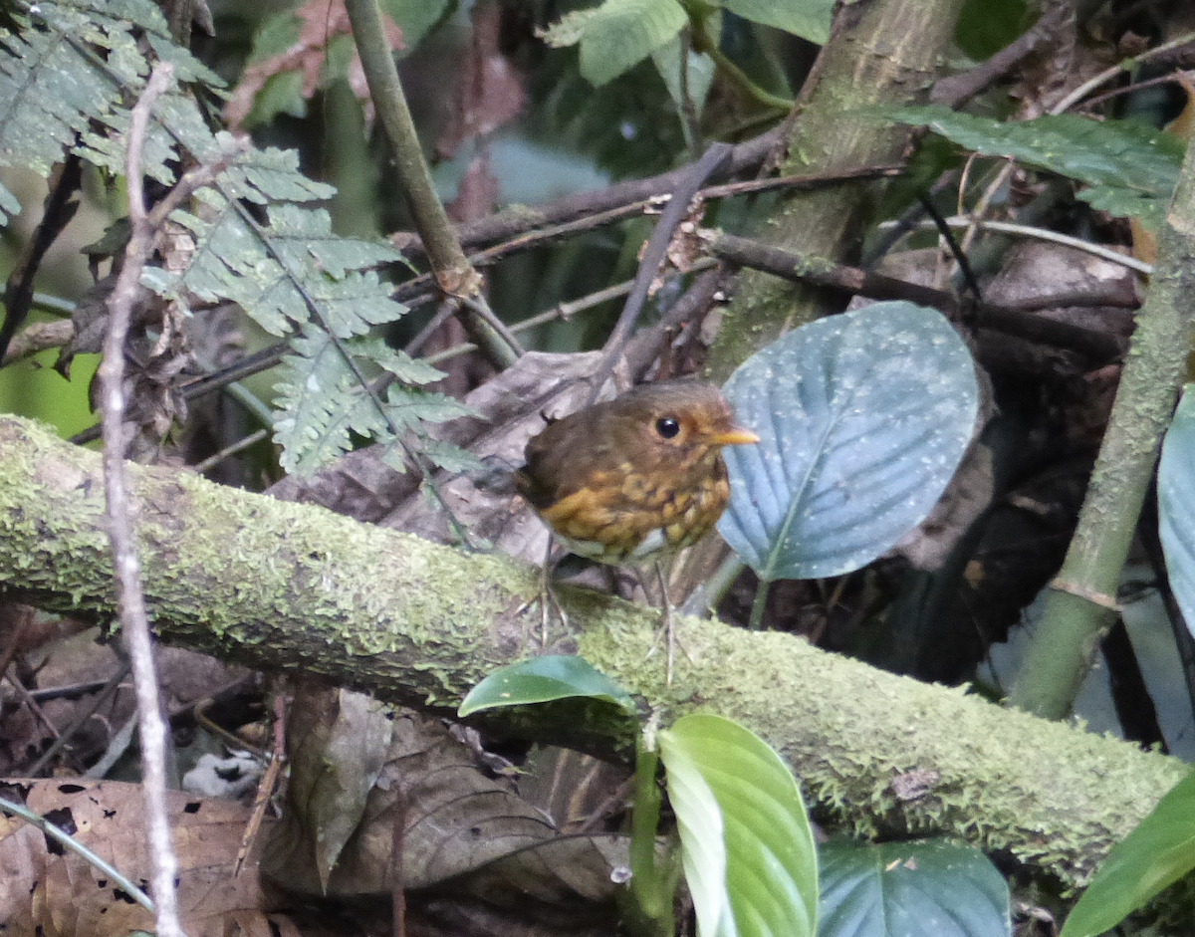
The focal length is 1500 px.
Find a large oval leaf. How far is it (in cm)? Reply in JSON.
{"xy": [844, 439], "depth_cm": 39.5}
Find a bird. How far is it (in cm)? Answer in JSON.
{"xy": [633, 478], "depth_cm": 37.1}
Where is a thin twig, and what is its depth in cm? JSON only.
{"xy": [912, 293], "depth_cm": 46.9}
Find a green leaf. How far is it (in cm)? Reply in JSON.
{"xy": [1074, 154], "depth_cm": 39.6}
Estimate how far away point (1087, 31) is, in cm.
53.4
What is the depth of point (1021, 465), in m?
0.50
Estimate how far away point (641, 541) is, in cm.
37.1
